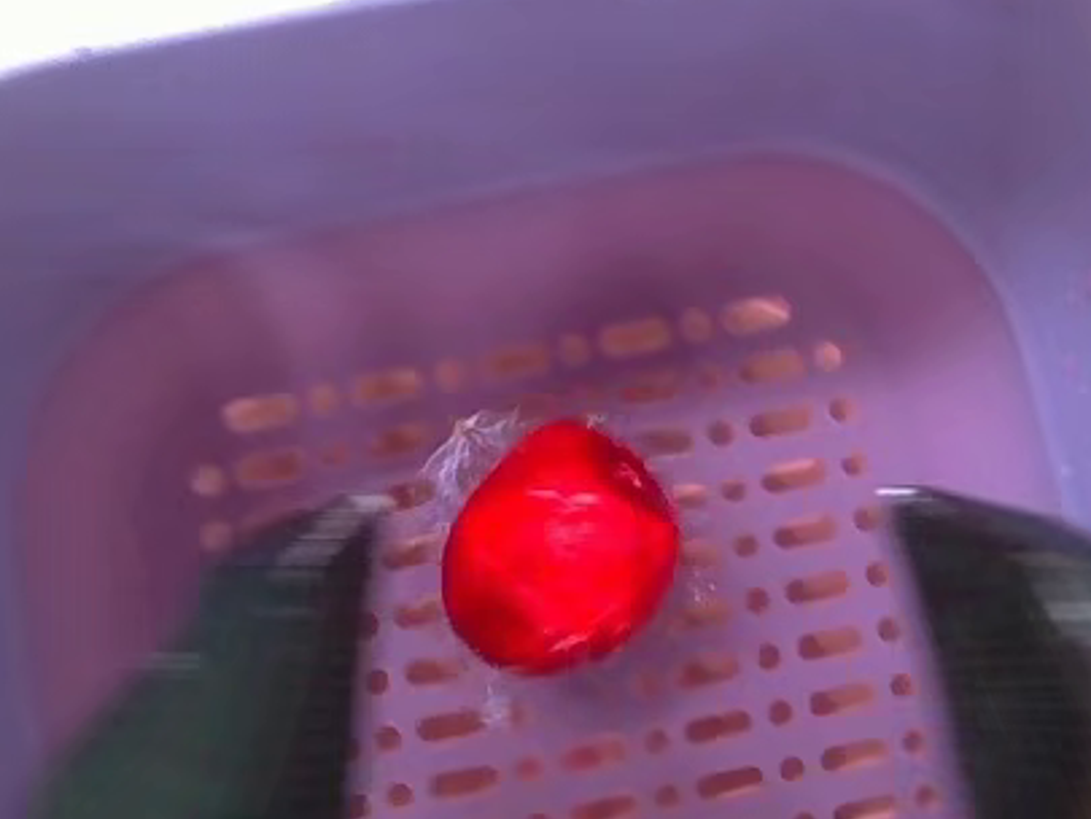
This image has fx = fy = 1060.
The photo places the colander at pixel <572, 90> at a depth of 105 mm.
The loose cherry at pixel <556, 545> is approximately 30 mm in width.
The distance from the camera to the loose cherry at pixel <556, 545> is 120 mm.
